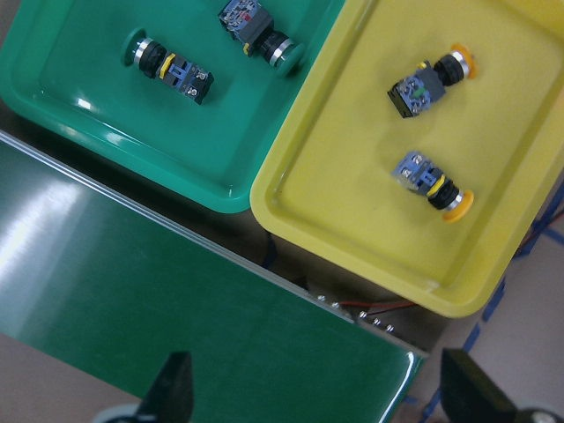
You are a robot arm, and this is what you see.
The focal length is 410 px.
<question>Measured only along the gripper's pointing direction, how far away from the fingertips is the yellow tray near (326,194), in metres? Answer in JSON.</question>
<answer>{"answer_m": 0.258}</answer>
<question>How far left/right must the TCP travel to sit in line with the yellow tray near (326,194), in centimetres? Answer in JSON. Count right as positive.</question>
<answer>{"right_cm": 3.0}</answer>
